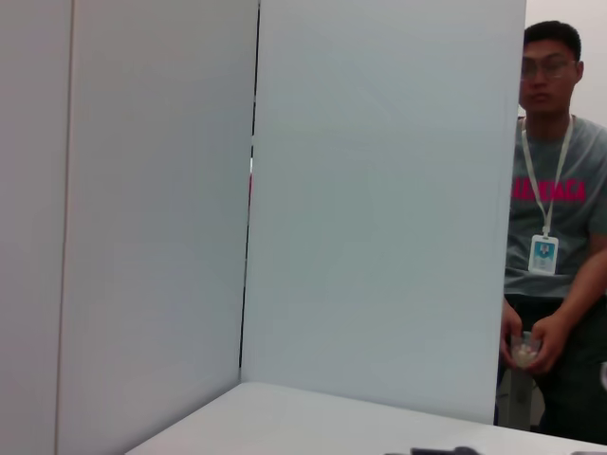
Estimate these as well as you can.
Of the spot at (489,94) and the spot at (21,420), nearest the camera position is the spot at (21,420).
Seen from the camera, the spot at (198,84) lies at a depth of 30.1 inches.
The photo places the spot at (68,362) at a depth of 22.9 inches.
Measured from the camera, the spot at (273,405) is 32.9 inches away.
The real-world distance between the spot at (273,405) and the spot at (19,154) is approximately 19.8 inches.
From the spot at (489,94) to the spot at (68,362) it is 24.8 inches.
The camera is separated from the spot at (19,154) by 20.1 inches.
